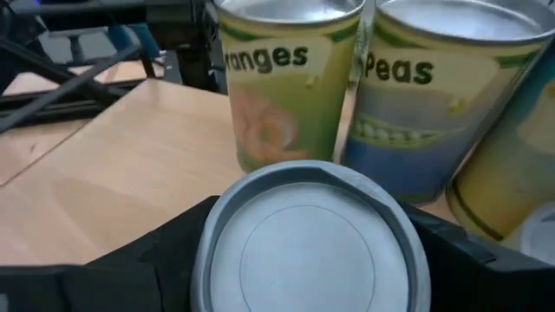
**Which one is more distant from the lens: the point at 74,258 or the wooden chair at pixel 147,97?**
Can't see any wooden chair.

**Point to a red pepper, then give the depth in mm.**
Not found.

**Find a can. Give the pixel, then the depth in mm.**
310,236, 79 millimeters

